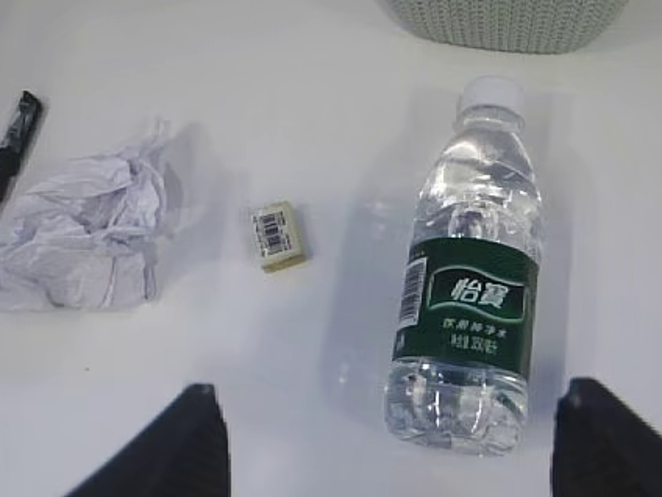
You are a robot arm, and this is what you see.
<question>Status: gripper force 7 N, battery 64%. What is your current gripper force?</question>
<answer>My gripper force is 7 N.</answer>
<question>How far apart are the spot at (x=167, y=122) and the bottle located at (x=467, y=288) in real space, point to point in cm? Leave out the unit.</question>
<answer>21.6</answer>
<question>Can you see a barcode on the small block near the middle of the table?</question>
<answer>Yes, there is a barcode on the small block.</answer>
<question>Camera distance of the spot at (x=281, y=393) in cm? Leave out the unit.</question>
<answer>37.2</answer>
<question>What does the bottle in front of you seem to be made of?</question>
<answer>It seems to be made of clear plastic.</answer>
<question>Which is the more distant of the spot at (x=167, y=122) and the spot at (x=405, y=471)?</question>
<answer>spot at (x=167, y=122)</answer>
<question>Which is the far one, the spot at (x=144, y=261) or the bottle located at (x=467, y=288)?</question>
<answer>spot at (x=144, y=261)</answer>
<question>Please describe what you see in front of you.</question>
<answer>I see a white surface with a clear bottle with a green label on the right, a small pale yellow block near the middle, and a crumpled white item on the left. Part of a dark, slim object shows at the left edge, and the base of a grey woven-textured container is at the top. Two dark, blurry shapes, likely my gripper's fingers, appear in the lower corners.</answer>
